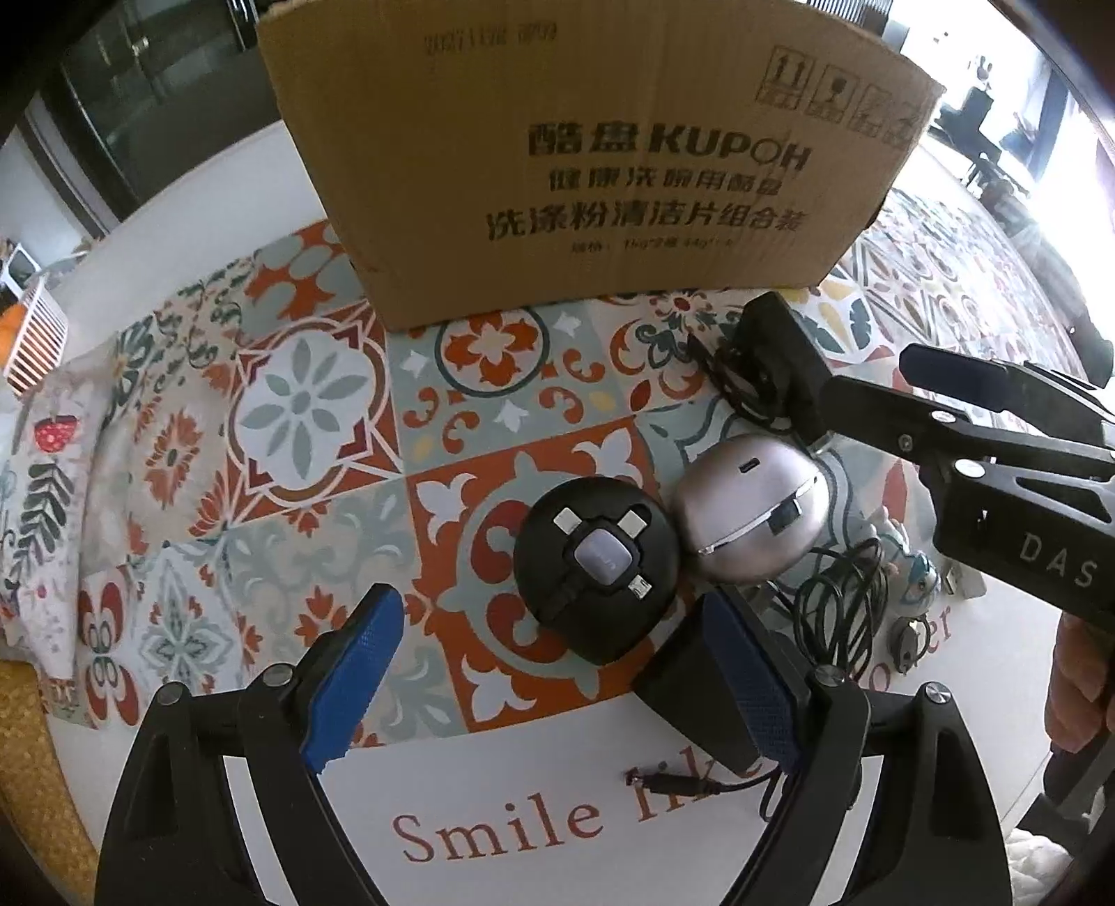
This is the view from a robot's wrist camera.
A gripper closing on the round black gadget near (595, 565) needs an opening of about 52 mm.
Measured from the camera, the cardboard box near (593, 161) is 107 mm away.
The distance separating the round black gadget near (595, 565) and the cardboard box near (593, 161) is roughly 125 mm.
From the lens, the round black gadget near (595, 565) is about 122 mm away.
